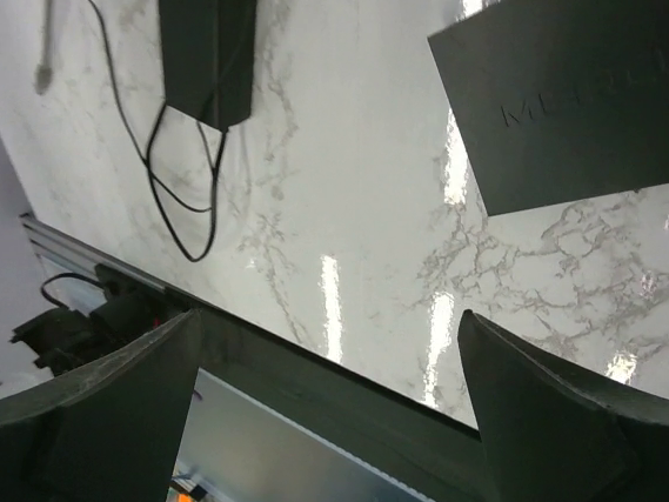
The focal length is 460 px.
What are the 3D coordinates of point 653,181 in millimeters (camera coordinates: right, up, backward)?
(141, 31, -202)

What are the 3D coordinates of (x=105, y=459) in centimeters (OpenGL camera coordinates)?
(-4.4, -4.0, -8.6)

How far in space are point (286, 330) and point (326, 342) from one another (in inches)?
2.00

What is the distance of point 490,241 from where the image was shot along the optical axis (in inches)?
11.36

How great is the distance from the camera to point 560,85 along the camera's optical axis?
0.671 feet

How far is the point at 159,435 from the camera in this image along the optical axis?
4.44 inches

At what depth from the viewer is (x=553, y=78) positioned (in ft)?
0.672

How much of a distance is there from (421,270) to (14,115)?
569mm

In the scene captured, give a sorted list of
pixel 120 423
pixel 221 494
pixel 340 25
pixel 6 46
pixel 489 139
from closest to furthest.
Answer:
pixel 120 423, pixel 489 139, pixel 340 25, pixel 6 46, pixel 221 494

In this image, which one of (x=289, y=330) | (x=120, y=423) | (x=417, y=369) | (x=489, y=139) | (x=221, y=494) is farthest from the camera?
(x=221, y=494)

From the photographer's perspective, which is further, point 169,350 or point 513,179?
point 513,179

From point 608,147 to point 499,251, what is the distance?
9.7 centimetres

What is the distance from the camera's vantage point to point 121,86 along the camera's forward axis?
428mm

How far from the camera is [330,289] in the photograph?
39.7 cm

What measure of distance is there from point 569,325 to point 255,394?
39.1cm

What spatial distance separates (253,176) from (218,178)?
46mm

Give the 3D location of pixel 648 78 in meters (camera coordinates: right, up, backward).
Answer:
(0.127, 0.070, -0.186)

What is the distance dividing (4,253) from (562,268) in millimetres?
828

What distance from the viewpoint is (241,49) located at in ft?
1.012

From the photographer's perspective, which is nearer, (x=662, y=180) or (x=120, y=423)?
(x=120, y=423)

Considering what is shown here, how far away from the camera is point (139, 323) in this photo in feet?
1.882

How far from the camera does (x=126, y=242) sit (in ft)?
1.889

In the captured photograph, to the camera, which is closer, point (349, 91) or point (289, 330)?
point (349, 91)
